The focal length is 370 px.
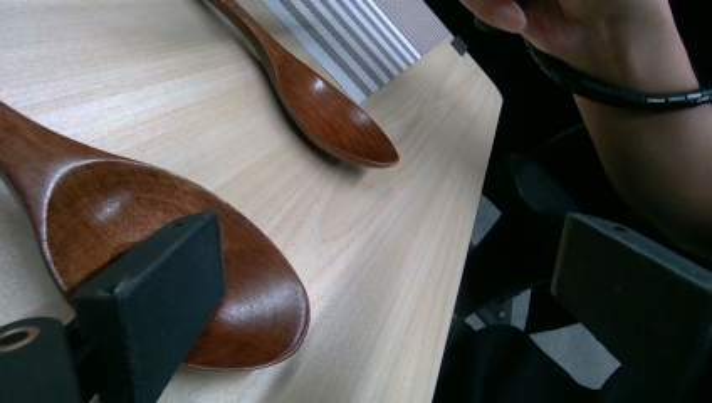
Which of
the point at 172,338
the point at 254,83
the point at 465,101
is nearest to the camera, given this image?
the point at 172,338

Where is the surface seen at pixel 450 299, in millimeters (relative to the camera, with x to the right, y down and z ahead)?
(44, 45, 168)

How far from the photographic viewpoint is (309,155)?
0.512 feet

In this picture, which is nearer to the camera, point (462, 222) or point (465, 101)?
point (462, 222)

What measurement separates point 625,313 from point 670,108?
219 millimetres

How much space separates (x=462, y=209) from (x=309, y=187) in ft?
0.37

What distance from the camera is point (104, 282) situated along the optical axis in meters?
0.05

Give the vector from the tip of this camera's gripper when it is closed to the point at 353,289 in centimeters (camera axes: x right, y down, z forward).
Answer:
(-1.1, 2.5, 2.0)

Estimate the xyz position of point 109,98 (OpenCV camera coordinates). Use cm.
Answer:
(-7.5, -3.2, 11.0)

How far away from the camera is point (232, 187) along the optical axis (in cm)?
12.2

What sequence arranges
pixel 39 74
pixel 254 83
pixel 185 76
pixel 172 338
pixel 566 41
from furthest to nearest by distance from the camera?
pixel 566 41
pixel 254 83
pixel 185 76
pixel 39 74
pixel 172 338

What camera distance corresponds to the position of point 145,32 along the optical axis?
0.13 metres

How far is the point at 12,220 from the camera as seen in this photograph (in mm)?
80

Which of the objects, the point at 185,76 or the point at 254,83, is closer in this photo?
the point at 185,76

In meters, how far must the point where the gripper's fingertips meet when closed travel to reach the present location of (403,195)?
0.08

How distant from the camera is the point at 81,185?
73mm

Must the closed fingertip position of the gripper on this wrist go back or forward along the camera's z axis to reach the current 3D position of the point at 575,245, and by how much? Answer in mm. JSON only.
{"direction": "back", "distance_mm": 24}

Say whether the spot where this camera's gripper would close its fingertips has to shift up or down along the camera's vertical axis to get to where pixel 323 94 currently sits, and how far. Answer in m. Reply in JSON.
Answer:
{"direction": "up", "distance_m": 0.056}

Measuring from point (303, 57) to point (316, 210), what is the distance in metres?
0.10

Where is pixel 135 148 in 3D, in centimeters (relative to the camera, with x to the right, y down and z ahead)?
(-6.5, -1.6, 10.7)

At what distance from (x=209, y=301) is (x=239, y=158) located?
0.07 m

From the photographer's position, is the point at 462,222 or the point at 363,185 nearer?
the point at 363,185

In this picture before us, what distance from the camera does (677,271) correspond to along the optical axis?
66 millimetres

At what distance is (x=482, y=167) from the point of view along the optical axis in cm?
28.1

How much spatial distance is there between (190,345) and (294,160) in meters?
0.09

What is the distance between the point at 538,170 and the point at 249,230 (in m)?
0.37

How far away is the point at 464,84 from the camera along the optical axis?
1.178 ft
